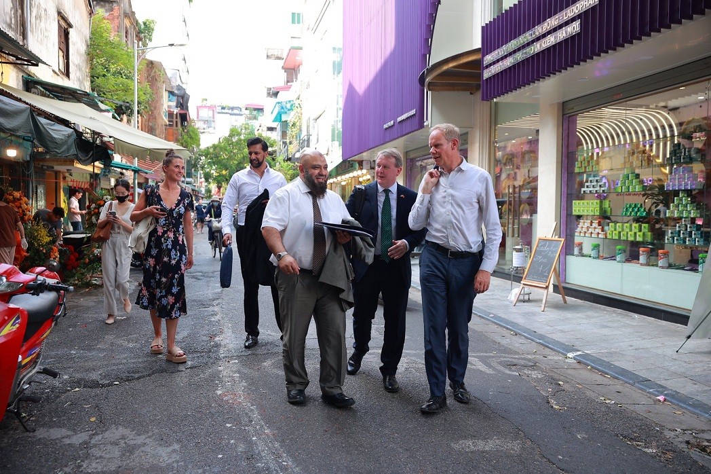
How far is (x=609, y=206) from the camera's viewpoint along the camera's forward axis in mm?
9844

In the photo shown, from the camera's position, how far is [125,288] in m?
7.90

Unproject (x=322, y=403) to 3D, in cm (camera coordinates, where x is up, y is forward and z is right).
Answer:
(-124, 448, -25)

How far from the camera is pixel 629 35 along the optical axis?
703 centimetres

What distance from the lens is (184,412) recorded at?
4.21 metres

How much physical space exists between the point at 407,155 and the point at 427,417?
17.5 m

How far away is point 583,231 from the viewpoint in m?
10.5

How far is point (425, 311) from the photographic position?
4555 millimetres

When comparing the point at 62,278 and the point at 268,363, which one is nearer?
the point at 268,363

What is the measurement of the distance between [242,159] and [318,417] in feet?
227

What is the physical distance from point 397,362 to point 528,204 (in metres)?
8.54

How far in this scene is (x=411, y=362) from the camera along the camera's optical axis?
576 cm

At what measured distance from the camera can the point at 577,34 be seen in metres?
8.17

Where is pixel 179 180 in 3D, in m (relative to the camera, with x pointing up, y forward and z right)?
(0.54, 5.79, -1.70)

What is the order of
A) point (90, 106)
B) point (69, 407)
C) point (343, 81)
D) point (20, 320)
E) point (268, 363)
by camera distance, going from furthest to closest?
point (343, 81) → point (90, 106) → point (268, 363) → point (69, 407) → point (20, 320)

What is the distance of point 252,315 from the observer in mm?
6297

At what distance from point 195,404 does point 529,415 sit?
7.99 ft

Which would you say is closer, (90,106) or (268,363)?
(268,363)

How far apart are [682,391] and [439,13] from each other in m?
11.2

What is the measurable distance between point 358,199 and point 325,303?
1035 millimetres

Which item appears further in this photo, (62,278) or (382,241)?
(62,278)

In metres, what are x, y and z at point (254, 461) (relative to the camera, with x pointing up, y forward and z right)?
(-1.28, 3.42, -0.57)

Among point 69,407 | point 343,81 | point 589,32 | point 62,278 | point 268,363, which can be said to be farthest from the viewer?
point 343,81
